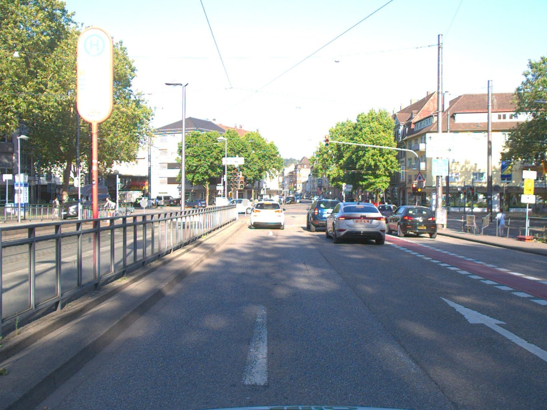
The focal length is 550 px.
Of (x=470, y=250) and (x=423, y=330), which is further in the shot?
(x=470, y=250)

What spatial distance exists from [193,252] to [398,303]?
7.20 metres

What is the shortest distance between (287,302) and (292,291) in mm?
889

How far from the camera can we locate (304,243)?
64.3 feet

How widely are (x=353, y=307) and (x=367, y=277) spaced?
3.30 m

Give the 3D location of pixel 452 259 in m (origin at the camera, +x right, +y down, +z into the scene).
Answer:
(4.89, 1.43, 15.03)

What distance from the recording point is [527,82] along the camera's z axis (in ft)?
192

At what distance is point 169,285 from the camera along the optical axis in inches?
365

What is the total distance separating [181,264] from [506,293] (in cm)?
644

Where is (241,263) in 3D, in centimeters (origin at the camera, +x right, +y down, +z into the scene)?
(-78, 135, 1332)

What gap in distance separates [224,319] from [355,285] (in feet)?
12.7

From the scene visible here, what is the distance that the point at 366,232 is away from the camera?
1962 cm

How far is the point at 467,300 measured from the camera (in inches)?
347

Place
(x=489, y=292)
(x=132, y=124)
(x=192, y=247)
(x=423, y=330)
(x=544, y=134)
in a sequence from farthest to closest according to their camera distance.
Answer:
(x=132, y=124), (x=544, y=134), (x=192, y=247), (x=489, y=292), (x=423, y=330)

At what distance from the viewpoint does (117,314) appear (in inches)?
263

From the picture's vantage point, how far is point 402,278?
11.3m

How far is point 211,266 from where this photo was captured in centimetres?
1278

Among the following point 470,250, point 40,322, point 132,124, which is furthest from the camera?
point 132,124

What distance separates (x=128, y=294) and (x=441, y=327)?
439 centimetres

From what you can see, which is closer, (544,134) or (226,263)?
(226,263)

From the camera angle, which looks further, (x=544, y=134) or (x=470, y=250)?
(x=544, y=134)

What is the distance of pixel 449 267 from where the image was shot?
1327 cm

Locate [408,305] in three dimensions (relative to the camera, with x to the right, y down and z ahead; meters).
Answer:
(2.07, 1.47, 8.42)
